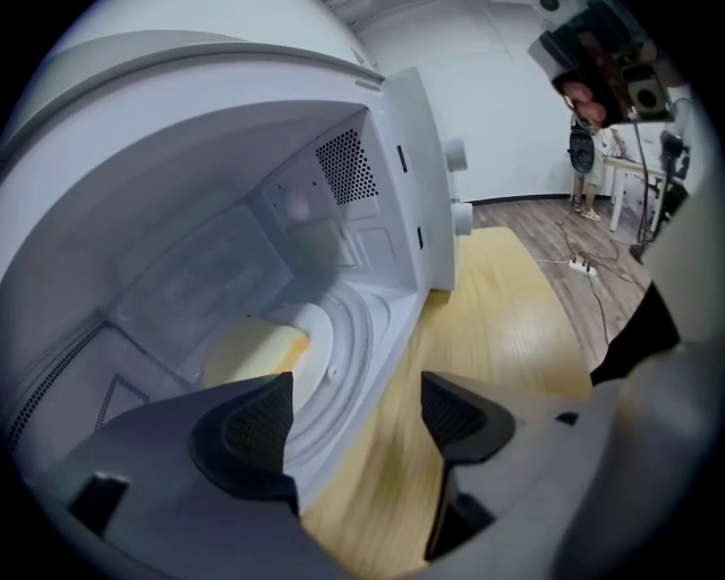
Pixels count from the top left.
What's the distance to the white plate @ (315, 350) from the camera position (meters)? 0.159 m
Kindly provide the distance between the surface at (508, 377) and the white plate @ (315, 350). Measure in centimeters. 19.3 cm
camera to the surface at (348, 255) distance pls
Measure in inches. 8.1 in
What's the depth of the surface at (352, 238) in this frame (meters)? 0.183 m
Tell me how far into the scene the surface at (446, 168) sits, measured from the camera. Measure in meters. 0.127 m
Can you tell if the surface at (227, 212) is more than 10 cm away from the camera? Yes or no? Yes
